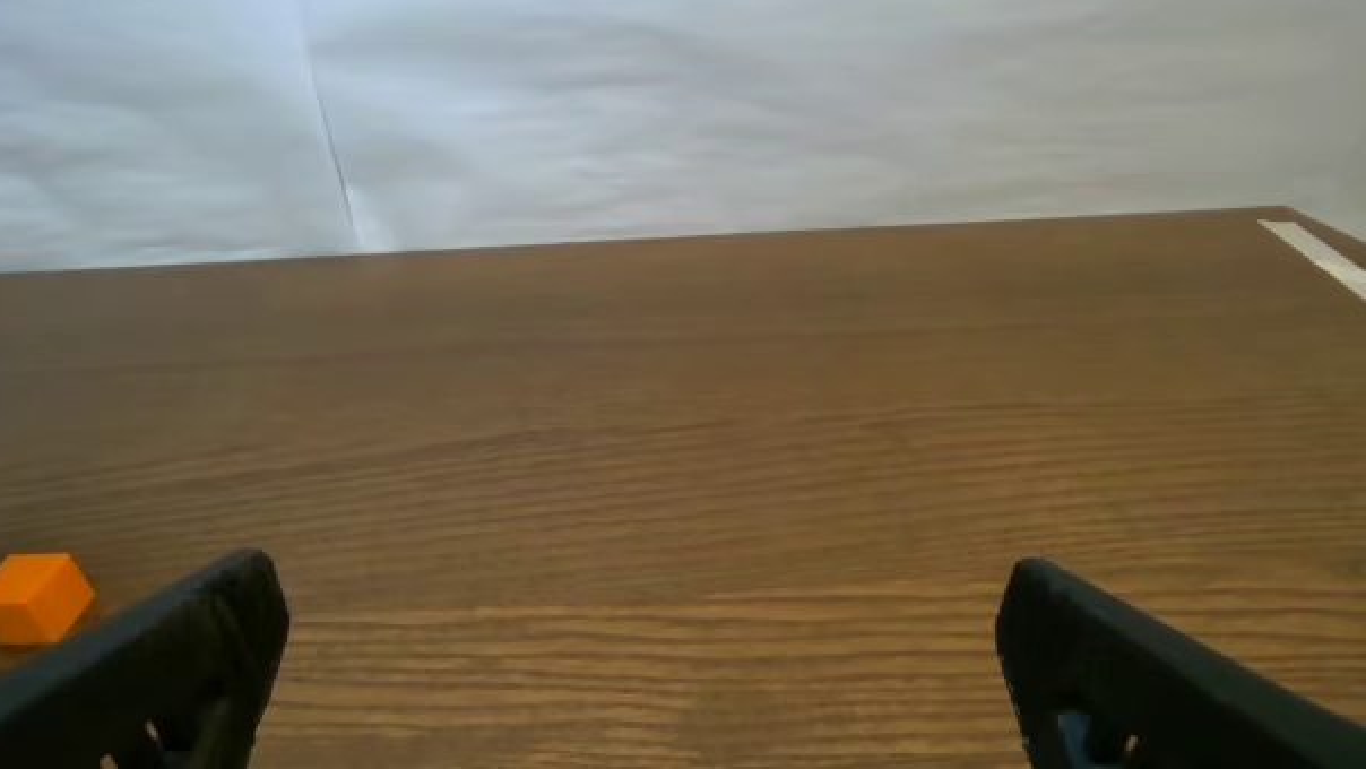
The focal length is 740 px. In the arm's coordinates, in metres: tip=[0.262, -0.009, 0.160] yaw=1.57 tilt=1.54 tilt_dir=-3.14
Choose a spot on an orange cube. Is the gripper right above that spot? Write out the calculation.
Orange cube: pixel (28, 598)
Spot straight below the gripper: below the picture
Gap right in the picture ≈ -0.256 m
Gap up in the picture ≈ 0.132 m
Picture right, in the arm's axes = (cos(yaw), sin(yaw)) = (cos(1.57), sin(1.57)) = (0.001, 1.000)
Picture up, in the arm's axes = (-sin(yaw), cos(yaw)) = (-1.000, 0.001)
Move = gap right * picture right + gap up * picture up = -0.256 * (0.001, 1.000) + 0.132 * (-1.000, 0.001) = (-0.132, -0.256) m
Target = tip + move = (0.262, -0.009) + (-0.132, -0.256) = (0.130, -0.265) m
Distance to move = sqrt((-0.132)^2 + (-0.256)^2) = 0.288 m
Lined up (within 0.02 m)? 0.288 >= 0.02, so no
